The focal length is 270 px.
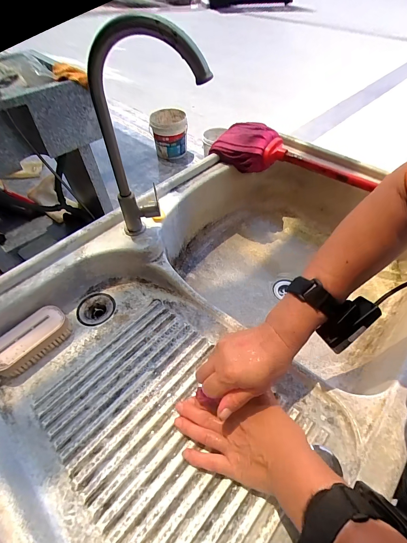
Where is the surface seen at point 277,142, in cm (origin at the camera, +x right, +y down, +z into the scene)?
(18.1, -31.6, 66.8)

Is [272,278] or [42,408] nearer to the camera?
[42,408]

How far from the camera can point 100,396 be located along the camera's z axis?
39.7 cm

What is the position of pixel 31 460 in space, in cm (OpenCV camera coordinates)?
(-22.1, 24.2, 35.0)

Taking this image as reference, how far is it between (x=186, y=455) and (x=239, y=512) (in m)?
0.078

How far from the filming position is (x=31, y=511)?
29.4 centimetres

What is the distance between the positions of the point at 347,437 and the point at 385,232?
24.4cm

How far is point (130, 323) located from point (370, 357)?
0.440 meters

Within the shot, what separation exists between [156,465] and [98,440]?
0.087 meters

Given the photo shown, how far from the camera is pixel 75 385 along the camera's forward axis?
1.354 ft

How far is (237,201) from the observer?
782mm

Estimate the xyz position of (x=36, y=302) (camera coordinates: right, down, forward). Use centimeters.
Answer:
(-28.4, 5.2, 46.5)

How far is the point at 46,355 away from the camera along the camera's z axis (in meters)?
0.453

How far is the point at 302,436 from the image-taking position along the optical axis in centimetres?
28.9

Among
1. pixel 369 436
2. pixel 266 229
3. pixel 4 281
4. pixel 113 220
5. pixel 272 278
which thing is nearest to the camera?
pixel 369 436

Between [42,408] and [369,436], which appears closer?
[369,436]

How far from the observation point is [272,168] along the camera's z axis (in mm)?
709

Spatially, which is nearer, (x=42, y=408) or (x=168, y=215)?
(x=42, y=408)

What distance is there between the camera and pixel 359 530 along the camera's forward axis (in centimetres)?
19.5

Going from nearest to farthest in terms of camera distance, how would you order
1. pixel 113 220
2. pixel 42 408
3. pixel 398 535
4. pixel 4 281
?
pixel 398 535
pixel 42 408
pixel 4 281
pixel 113 220

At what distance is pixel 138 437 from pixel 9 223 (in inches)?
78.42

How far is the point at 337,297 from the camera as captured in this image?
0.989 ft

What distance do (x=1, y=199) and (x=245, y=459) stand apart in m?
2.067
